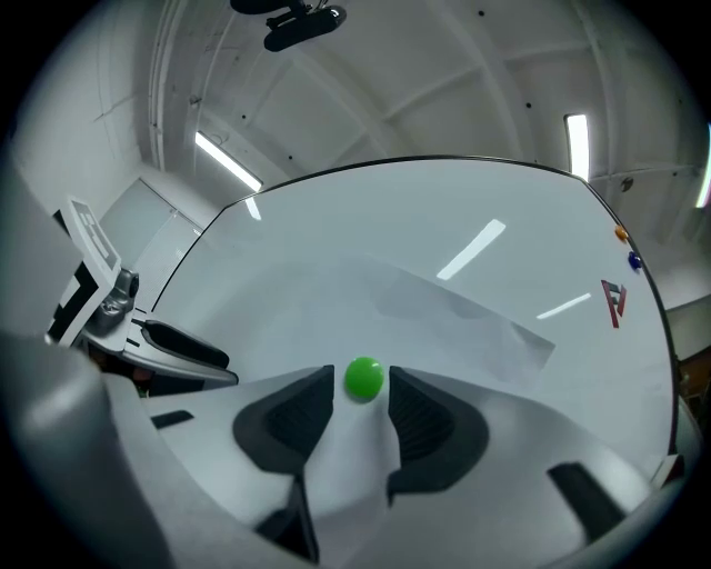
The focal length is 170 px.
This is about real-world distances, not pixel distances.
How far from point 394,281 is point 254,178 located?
104.63 inches

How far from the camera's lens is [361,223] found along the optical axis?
22.9cm

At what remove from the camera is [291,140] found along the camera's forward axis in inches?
85.61

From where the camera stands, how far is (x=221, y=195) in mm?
2616

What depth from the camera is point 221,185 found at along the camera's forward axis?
100.94 inches

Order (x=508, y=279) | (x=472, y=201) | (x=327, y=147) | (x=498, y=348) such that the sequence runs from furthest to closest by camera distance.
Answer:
(x=327, y=147) → (x=472, y=201) → (x=508, y=279) → (x=498, y=348)

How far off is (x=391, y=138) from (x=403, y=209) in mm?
2611

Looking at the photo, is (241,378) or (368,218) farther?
(368,218)

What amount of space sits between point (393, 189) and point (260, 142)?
3.498 m

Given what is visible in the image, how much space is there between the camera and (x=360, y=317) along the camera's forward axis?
151 millimetres

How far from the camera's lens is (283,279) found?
0.690ft

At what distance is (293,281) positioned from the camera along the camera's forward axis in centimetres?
20.2

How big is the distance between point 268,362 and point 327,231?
0.617 ft

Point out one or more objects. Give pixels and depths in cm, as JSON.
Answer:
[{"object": "green magnet", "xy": [363, 379], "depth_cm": 11.7}]

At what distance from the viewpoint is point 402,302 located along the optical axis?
14.7 cm

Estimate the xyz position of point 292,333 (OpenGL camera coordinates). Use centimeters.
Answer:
(-6.6, -5.2, -16.1)

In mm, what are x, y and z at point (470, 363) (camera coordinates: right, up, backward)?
(83, -60, -103)
